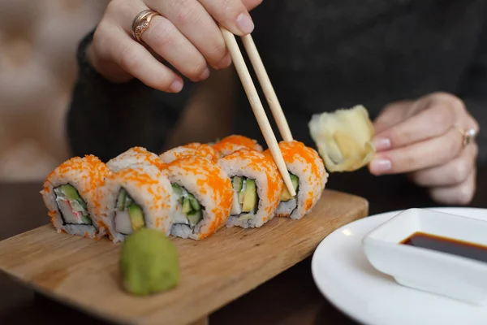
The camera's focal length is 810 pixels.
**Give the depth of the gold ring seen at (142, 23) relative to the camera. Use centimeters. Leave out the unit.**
50.2

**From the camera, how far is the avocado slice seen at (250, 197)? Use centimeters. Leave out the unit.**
49.4

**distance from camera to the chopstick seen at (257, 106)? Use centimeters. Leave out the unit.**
49.4

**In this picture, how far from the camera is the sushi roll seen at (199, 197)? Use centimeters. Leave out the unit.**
46.7

